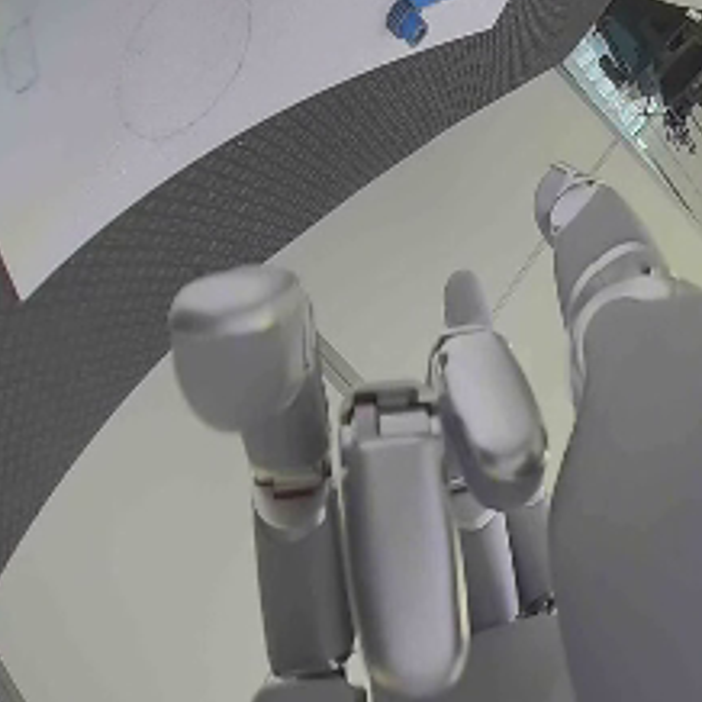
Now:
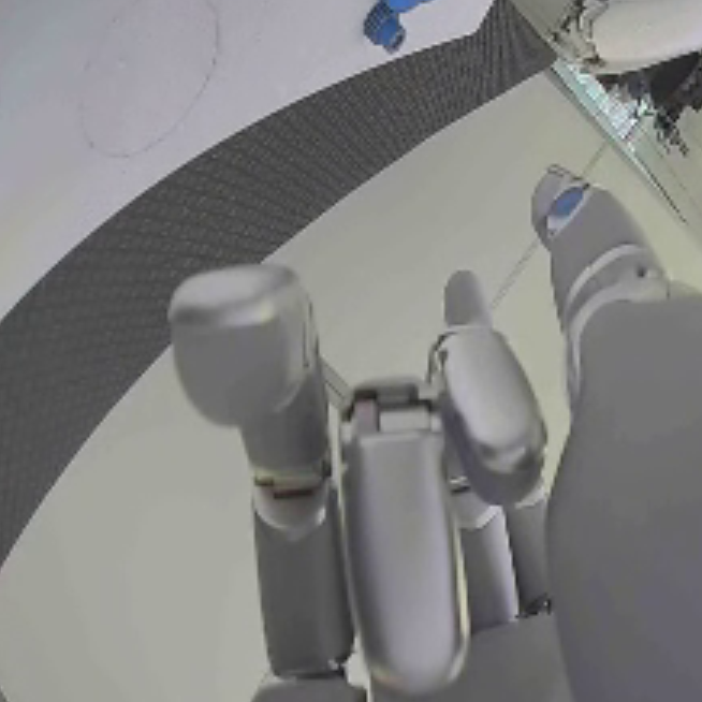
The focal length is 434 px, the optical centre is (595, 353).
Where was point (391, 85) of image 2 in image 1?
[410, 78]
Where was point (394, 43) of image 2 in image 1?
[415, 37]
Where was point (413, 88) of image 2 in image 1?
[431, 82]
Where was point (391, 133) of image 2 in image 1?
[408, 126]
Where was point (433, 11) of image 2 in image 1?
[453, 7]
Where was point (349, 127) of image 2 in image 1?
[369, 118]
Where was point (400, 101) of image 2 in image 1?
[419, 94]
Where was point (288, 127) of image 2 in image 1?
[312, 116]
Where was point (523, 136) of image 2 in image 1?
[535, 132]
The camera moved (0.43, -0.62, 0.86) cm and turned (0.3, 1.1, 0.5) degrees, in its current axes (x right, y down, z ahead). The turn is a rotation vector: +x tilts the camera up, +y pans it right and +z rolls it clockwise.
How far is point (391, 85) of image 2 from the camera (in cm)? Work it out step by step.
In image 1: (410, 78)
Lens distortion: too large to triangulate
Estimated depth ≈ 30.4 cm
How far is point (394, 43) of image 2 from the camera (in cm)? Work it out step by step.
In image 1: (415, 37)
Lens distortion: too large to triangulate
Estimated depth ≈ 22.3 cm
